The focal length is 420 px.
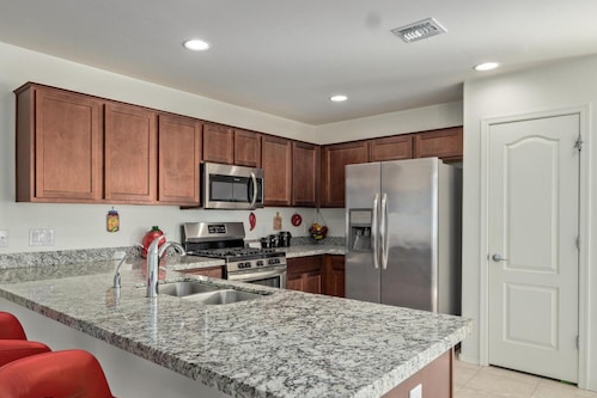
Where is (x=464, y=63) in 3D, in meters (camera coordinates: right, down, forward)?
(1.26, -1.03, 3.37)

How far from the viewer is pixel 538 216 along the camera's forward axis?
11.4 feet

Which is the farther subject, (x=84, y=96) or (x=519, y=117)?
(x=519, y=117)

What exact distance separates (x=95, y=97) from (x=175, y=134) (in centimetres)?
74

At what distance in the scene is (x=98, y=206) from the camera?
10.8 ft

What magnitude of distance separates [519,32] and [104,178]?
2980 millimetres

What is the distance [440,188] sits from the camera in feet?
12.4

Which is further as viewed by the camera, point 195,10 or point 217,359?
point 195,10

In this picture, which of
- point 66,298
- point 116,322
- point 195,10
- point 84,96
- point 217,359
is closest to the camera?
point 217,359

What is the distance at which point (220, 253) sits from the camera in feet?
12.4

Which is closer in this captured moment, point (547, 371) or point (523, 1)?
point (523, 1)

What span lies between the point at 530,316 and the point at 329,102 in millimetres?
2629

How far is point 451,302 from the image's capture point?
156 inches

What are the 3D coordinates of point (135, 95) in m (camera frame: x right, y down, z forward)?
(-1.42, -0.91, 3.61)

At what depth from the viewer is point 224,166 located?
3989mm

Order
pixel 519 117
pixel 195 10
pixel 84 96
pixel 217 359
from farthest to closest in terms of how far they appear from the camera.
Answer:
pixel 519 117 → pixel 84 96 → pixel 195 10 → pixel 217 359

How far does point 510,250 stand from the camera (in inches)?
142

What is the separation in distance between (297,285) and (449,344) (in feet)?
10.4

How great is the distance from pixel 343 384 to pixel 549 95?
339 cm

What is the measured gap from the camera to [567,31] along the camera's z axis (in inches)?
111

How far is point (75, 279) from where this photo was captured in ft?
7.47

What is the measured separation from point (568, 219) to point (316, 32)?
7.72 feet

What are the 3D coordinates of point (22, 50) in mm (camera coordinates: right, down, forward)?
(-1966, -1055, 2897)
